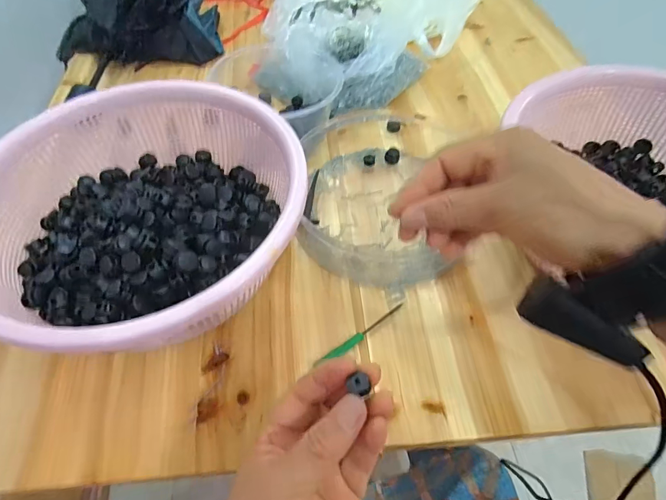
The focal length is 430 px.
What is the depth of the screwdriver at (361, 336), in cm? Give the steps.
Edges: (314, 365), (402, 305)
Actual size across the view ≈ 9.3 cm
Apparent size = √((402 - 314)² + (365 - 305)²) = 107 px
Distance from the camera = focal length · actual size / apparent size = 430 · 9.3 / 107 = 37.4 cm
